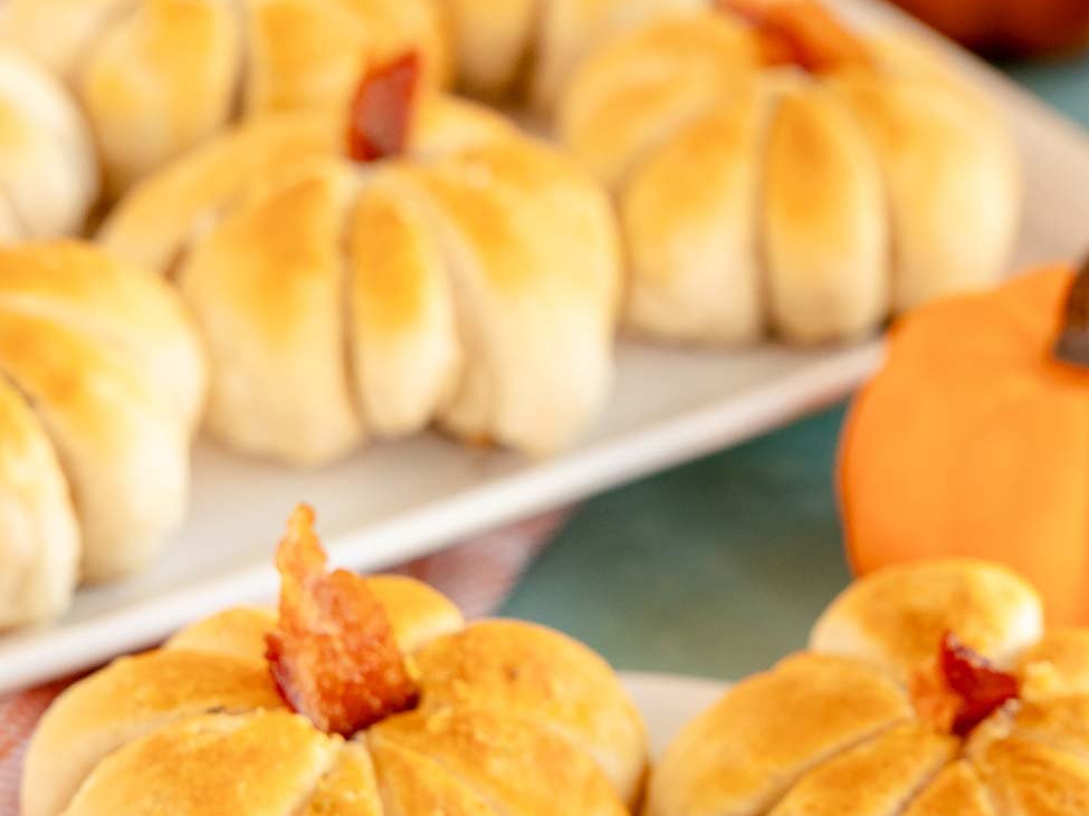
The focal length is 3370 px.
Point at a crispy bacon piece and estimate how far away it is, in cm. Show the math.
Position in the image: (332, 639)
Edges: (289, 515), (366, 727)
Span in pixels = sqrt((366 - 289)^2 + (727 - 515)^2) = 226 px
True span ≈ 3.0 cm
Depth = focal length * true span / span in pixels = 3370 * 3.0 / 226 = 44.7 cm
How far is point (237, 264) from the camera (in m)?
0.559
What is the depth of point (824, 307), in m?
0.599
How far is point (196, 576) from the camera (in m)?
0.543
